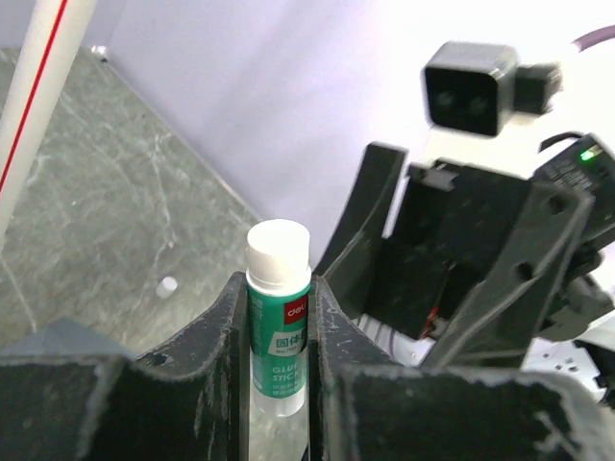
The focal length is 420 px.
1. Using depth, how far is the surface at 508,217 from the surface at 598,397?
0.382 m
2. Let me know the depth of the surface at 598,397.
0.451 m
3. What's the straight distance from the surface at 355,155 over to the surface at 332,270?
0.544 m
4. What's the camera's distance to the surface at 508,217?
0.201 m
